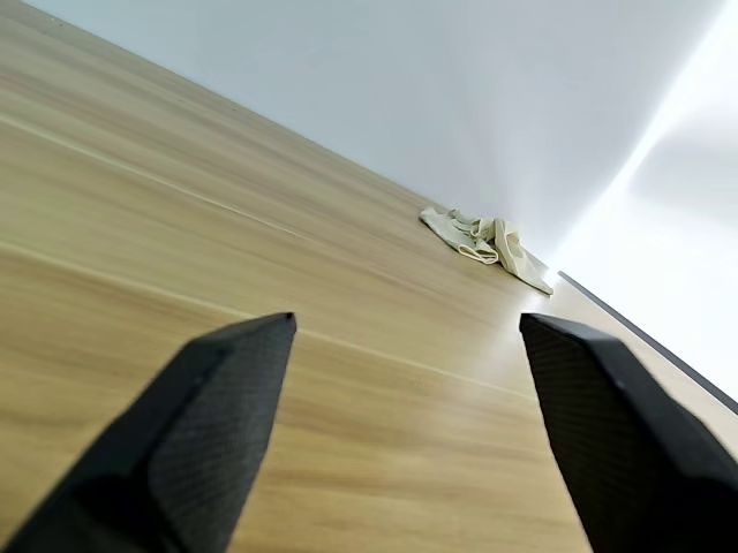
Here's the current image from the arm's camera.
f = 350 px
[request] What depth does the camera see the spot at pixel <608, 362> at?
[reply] 6 centimeters
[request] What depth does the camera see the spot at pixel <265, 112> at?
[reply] 59 centimeters
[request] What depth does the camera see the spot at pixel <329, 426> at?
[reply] 14 centimeters
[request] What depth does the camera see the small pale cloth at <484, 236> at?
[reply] 59 centimeters
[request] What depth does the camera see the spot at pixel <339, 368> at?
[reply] 18 centimeters
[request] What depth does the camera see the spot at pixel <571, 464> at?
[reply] 7 centimeters
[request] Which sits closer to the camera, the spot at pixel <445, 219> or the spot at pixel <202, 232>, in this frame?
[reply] the spot at pixel <202, 232>
